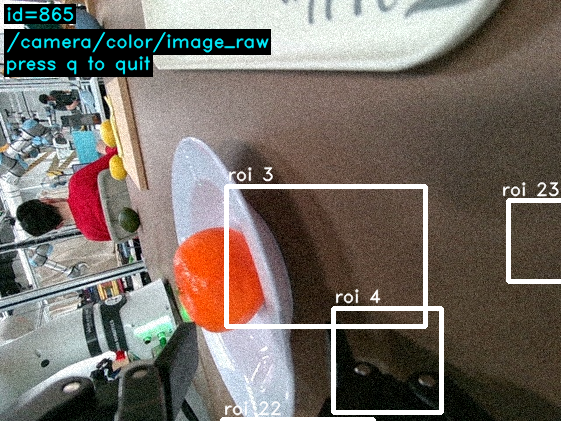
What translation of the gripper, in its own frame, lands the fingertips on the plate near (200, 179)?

Left by 2.0 inches; up by 2.9 inches; forward by 3.9 inches

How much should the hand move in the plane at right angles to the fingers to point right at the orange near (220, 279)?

Left by 1.1 inches; up by 0.5 inches

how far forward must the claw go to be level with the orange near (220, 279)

About 2.0 inches

